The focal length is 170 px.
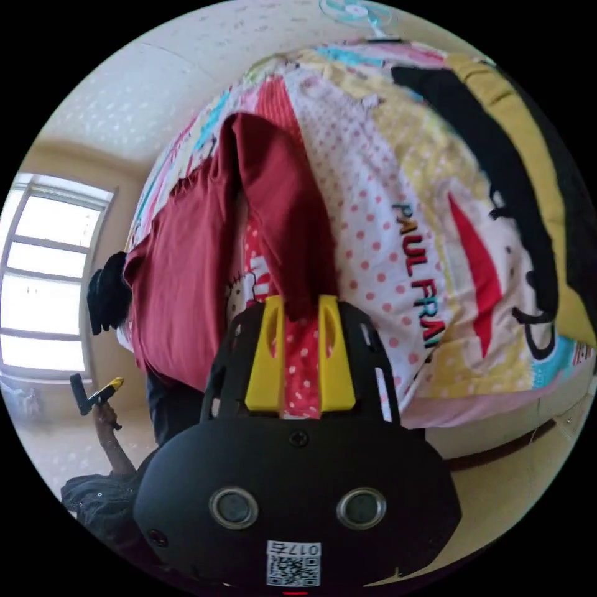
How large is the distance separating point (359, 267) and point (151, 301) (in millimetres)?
483

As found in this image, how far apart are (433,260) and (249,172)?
0.810 ft

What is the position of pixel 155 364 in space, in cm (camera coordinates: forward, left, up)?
(34.0, 36.5, -14.5)

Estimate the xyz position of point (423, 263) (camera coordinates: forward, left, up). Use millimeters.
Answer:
(124, -105, 37)

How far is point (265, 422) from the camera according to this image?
1.93 inches

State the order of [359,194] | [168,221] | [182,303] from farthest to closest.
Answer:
[168,221] → [182,303] → [359,194]

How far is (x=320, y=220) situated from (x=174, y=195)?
515 mm

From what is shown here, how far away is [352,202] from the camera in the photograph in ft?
0.525

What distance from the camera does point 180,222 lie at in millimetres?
331

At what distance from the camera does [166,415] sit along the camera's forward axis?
15.03 inches

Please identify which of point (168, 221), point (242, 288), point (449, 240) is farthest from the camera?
point (168, 221)

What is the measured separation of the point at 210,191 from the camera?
0.264 meters

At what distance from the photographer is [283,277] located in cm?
14.7

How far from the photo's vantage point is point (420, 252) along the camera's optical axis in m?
0.126

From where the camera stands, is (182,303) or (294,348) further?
(182,303)

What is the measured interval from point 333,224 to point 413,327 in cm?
12.4

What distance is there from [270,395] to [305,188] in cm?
19.0

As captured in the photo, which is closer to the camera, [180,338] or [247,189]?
[247,189]

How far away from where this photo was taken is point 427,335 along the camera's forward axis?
0.115 m

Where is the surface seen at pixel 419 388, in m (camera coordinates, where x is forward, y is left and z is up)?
(0.115, -0.098, -0.067)

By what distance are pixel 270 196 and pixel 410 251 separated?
0.523 feet

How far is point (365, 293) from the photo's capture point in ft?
0.474
